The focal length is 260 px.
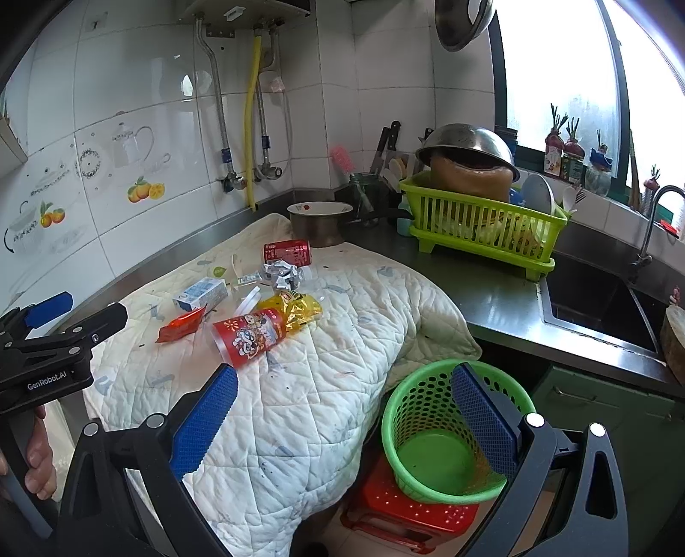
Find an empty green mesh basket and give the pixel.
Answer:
(441, 433)

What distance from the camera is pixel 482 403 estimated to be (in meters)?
0.08

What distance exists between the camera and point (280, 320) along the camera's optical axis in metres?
0.40

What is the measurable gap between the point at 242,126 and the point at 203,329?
56.5 cm

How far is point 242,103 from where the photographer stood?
1.885 ft

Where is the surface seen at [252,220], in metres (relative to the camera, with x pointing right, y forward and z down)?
(-0.267, 0.742, -0.214)

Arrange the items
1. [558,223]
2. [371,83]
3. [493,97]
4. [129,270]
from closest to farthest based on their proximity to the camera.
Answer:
[558,223] < [129,270] < [493,97] < [371,83]

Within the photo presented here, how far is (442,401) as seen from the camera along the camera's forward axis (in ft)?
1.60

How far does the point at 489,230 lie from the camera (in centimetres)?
54.1

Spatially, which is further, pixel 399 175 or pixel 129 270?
pixel 399 175

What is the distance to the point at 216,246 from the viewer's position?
25.74 inches

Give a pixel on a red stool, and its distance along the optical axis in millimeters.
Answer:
(411, 510), 405 millimeters

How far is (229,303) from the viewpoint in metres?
0.52

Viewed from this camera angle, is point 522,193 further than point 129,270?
Yes

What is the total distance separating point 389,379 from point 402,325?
18.5 cm

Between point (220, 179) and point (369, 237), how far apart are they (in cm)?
46.2

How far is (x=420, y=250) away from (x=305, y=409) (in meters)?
0.52

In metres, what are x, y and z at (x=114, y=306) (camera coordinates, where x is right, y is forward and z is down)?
(-0.149, 0.126, 0.010)

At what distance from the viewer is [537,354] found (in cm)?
38.6
